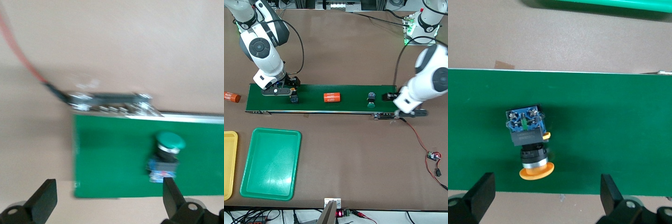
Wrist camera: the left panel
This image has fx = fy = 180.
- end effector to the green-capped button at (165, 156) axial (millimeters): 120
- lateral move to align with the green-capped button at (165, 156) (millimeters; use signs: + is right): +78
